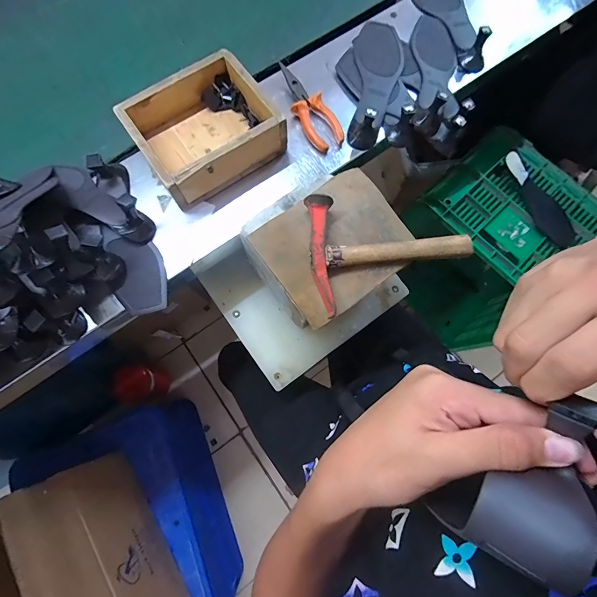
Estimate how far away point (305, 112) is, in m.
0.480
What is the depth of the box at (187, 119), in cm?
45.4
